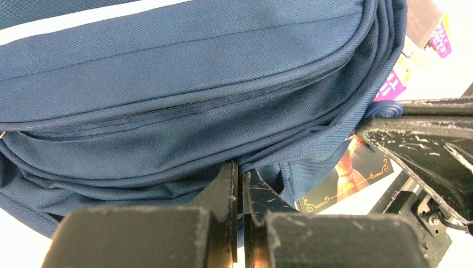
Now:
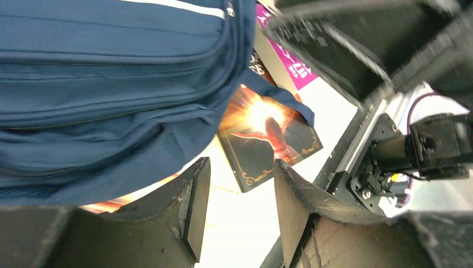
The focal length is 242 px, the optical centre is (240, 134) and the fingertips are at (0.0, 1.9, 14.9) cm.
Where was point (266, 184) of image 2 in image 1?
[326, 210]
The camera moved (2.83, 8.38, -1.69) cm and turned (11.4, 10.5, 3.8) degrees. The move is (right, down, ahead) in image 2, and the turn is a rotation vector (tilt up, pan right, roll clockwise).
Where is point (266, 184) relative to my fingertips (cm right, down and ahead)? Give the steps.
Match in image 1: (326, 210)
Lens distortion: small
Without the rotation = (326, 210) rotated by (-11.4, -10.5, -3.8) degrees = (290, 257)
Parallax in y = 257 - 184 = 73 px
Pixels from centre = 257 - 134 = 123 px
Depth = (focal length * move down - pixels from centre * move ahead) / parallax = (242 * 8.38 - 123 * (-1.69)) / 73 = (2027.96 - (-207.87)) / 73 = 2235.83 / 73 = 30.6 cm
Right of the camera = (x - centre x) * depth / focal length = (266 - 240) * 30.6 / 242 = 3.3 cm
Down from the camera = (y - centre y) * depth / focal length = (184 - 134) * 30.6 / 242 = 6.3 cm
Offset = (right, down, depth) - fingertips = (3.3, 6.3, 30.6) - (0.0, 1.9, 14.9) = (3.3, 4.4, 15.7) cm
If I closed now, would that point be between the fingertips? no
